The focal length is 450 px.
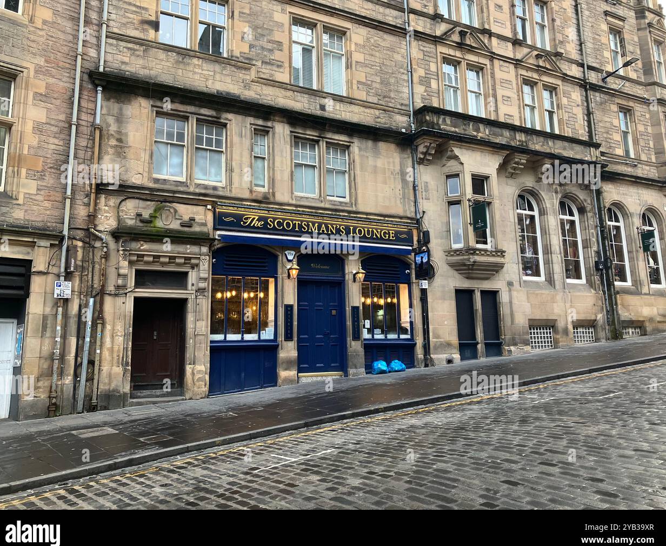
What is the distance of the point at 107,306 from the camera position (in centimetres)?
1156

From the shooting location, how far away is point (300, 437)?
7.83m

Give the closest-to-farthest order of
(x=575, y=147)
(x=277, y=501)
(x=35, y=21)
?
(x=277, y=501) → (x=35, y=21) → (x=575, y=147)

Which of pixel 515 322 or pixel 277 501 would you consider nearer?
pixel 277 501

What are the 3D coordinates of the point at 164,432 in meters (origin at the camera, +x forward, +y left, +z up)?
(8.36, 3.17, -2.98)

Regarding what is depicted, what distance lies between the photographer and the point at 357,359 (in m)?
15.1

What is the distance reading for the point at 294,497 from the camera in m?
4.87

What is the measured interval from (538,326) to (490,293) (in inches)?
121

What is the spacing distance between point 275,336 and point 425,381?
4.72 metres

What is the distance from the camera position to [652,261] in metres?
24.4

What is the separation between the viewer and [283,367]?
45.2 ft

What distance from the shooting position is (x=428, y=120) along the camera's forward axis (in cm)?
1709

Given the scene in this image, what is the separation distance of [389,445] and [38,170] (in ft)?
35.2

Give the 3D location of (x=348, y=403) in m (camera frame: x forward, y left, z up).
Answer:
(10.14, -0.35, -2.95)

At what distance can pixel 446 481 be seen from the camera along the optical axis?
5.02 m

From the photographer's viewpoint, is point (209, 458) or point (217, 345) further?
point (217, 345)

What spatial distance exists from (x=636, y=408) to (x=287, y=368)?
9002 mm

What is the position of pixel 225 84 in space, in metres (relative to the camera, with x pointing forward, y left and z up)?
(14.14, 3.43, 6.01)

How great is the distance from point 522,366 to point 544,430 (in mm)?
7517

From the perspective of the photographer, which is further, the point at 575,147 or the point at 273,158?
the point at 575,147

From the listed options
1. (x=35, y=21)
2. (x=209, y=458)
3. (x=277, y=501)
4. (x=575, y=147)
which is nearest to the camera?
(x=277, y=501)

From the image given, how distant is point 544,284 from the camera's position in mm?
19808

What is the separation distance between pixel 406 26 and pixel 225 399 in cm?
1588
